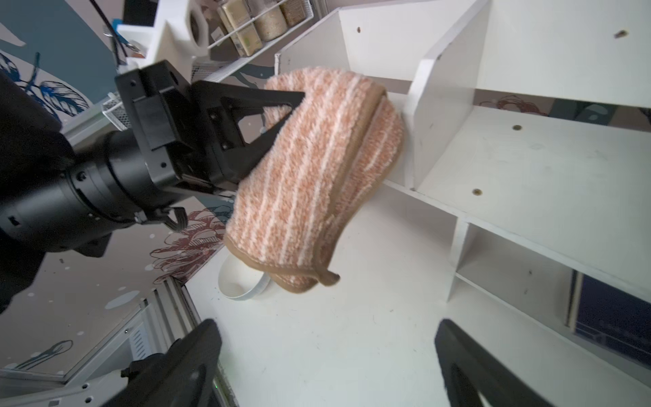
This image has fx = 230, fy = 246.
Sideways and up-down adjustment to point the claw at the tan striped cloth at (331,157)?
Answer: Right: 0.003 m, then up: 0.042 m.
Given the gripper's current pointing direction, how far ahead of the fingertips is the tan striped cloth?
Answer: 0.095 m.
